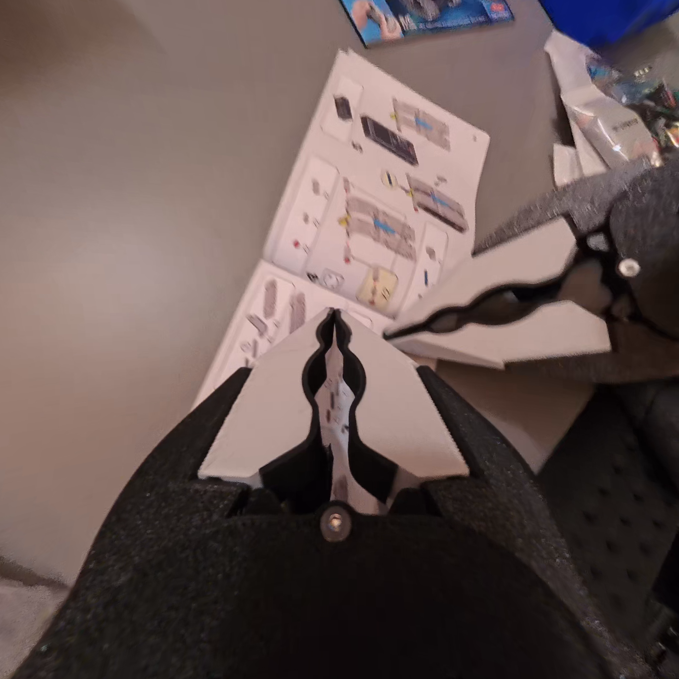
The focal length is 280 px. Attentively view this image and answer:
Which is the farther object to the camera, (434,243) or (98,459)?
(434,243)

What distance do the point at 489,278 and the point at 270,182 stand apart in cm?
13.9

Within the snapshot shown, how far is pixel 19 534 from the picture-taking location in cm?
11.7

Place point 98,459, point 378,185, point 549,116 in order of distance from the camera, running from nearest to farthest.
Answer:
point 98,459, point 378,185, point 549,116

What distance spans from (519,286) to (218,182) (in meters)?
0.173

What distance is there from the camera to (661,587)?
0.668 ft

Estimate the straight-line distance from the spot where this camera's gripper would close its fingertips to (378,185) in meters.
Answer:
0.107

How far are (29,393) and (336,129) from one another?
8.92 inches

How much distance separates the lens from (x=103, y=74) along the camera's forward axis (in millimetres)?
156

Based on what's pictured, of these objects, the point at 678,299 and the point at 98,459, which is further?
the point at 98,459

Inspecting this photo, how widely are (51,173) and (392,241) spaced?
18.8cm

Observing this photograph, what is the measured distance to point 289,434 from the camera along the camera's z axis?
0.238 ft

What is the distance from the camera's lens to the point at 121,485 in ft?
0.427

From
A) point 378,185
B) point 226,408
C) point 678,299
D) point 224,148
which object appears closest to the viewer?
point 226,408

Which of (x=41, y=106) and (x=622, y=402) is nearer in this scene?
(x=41, y=106)

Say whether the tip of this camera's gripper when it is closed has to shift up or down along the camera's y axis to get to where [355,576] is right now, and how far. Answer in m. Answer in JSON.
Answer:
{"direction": "down", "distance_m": 0.052}

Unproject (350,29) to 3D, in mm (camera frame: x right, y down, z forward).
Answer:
(8, -233, 214)

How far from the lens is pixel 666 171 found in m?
0.111

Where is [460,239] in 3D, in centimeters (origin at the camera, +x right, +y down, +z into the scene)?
(9.1, -7.5, 21.4)

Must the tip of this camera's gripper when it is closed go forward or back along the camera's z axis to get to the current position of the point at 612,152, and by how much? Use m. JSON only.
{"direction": "forward", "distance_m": 0.090}

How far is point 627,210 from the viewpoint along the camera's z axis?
11.6 centimetres

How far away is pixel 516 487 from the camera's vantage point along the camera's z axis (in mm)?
61

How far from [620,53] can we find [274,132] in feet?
1.454

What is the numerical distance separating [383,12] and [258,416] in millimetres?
318

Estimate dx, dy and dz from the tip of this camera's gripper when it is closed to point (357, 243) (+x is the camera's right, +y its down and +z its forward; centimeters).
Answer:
(1.1, -4.8, 3.4)

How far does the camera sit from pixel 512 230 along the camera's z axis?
0.139 meters

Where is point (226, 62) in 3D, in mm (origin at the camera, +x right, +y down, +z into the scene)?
(-71, -174, 179)
